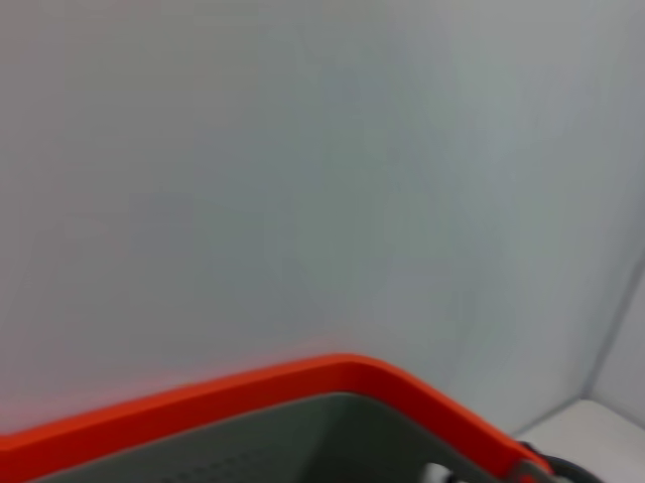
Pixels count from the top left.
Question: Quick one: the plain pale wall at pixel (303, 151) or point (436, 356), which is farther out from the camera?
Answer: Point (436, 356) sits farther back.

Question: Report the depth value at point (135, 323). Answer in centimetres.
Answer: I'd say 28.6 centimetres.

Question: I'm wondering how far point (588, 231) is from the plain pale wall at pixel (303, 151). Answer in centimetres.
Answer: 40.1 centimetres or so.

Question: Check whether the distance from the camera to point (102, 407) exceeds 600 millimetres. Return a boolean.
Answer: false

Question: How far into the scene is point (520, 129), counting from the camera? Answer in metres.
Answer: Point (520, 129) sits about 0.441 metres away.

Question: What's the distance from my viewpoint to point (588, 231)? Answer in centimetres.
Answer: Estimated at 60.6 centimetres.

